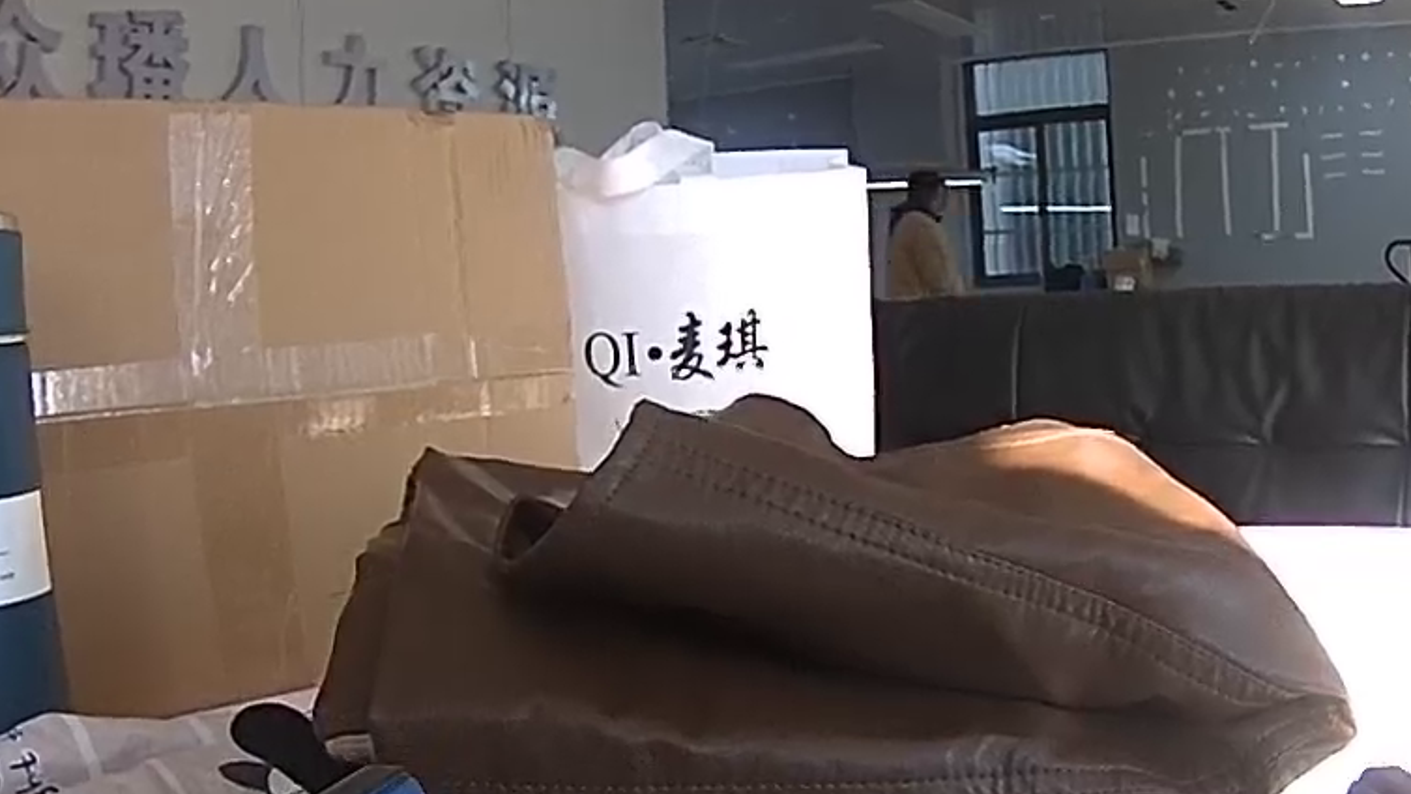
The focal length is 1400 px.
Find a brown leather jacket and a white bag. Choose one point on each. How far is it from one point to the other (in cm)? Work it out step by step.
Brown leather jacket: at (738, 620), depth ≈ 31.4 cm
White bag: at (717, 274), depth ≈ 84.3 cm
Offset in the image plane ≈ 15.7 cm
Depth offset = 84.3 - 31.4 = 52.9 cm
Straight-line distance = √(offset in the image plane² + depth offset²) = √(15.7² + 52.9²) = 55.2 cm
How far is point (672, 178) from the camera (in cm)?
82.8
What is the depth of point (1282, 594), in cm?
33.8
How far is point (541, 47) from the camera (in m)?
5.52
